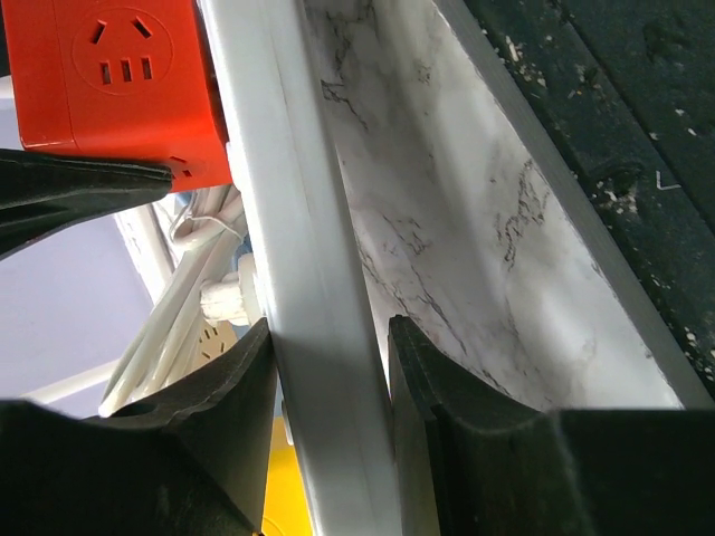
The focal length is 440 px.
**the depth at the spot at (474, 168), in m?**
Around 0.165 m

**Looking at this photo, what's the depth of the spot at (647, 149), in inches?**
Around 5.3 in

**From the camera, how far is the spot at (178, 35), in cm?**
Around 13.9 cm

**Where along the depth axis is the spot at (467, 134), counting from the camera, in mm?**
Around 162 mm

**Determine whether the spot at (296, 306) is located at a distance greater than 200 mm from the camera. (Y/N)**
N

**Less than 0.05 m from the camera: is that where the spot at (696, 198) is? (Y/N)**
N

